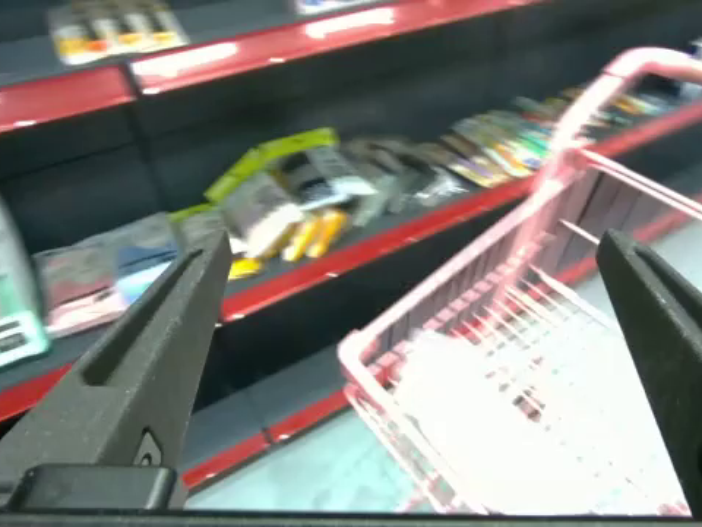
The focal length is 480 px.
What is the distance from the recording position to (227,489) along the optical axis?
1.115 m

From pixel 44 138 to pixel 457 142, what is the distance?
82.4 cm

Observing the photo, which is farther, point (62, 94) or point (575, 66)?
point (575, 66)

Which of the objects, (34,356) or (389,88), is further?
(389,88)

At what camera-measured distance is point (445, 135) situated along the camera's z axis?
118.4 cm

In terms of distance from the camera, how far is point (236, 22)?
65.3cm

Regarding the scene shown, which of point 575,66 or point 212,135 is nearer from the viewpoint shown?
point 212,135

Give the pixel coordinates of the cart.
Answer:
(557, 154)

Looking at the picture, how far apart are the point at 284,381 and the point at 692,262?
1.345 meters

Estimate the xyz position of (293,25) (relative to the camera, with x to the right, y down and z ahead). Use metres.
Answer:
(-0.073, -0.302, 0.605)

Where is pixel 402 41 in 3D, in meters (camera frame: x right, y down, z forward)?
(0.111, -0.471, 1.003)

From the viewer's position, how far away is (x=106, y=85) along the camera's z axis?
0.546 meters

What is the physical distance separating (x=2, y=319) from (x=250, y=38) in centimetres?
59.3

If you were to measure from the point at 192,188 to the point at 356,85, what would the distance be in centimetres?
40.9

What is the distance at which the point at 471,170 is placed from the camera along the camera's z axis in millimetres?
1035

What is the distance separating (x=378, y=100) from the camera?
1.061 meters

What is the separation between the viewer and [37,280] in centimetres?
85.5

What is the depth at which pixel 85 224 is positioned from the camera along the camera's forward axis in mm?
955
